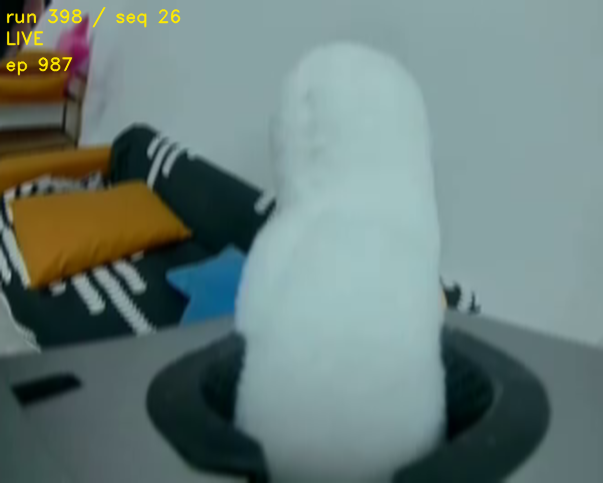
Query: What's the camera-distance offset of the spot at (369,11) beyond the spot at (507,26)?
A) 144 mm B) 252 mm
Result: A) 144 mm
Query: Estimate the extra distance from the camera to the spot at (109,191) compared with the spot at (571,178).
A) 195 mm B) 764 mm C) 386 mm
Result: C) 386 mm
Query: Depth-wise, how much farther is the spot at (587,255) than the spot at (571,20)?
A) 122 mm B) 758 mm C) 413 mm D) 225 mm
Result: D) 225 mm
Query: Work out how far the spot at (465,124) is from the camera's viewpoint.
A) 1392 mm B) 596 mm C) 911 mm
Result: B) 596 mm
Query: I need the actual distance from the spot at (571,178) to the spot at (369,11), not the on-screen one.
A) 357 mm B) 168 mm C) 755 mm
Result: C) 755 mm
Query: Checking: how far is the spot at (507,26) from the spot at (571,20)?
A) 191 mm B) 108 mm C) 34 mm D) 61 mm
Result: A) 191 mm
